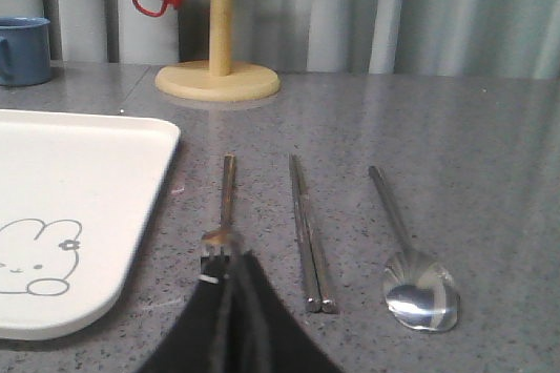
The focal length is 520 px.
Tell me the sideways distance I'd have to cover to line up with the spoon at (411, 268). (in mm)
98 millimeters right

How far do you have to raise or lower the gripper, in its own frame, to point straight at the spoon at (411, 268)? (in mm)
85 millimeters down

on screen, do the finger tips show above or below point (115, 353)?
above

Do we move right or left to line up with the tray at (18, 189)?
left

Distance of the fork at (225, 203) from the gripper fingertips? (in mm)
229 millimeters

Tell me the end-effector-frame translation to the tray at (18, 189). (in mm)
144 millimeters left, 74 millimeters down and 223 millimeters forward

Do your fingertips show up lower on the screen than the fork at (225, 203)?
yes

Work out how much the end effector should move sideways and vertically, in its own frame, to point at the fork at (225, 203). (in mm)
3 millimeters left and 80 millimeters down

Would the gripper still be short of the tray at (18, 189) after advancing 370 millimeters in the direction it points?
no

